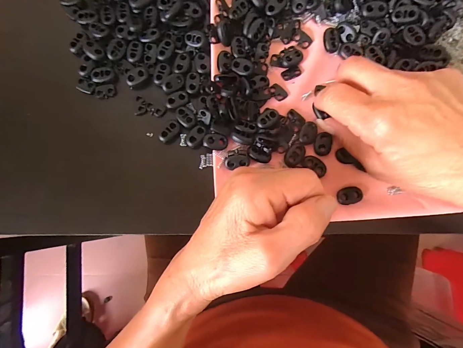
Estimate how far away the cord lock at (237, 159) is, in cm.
22.2
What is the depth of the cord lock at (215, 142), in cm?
22.4
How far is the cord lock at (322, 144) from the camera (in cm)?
22.6
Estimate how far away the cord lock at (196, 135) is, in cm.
22.9
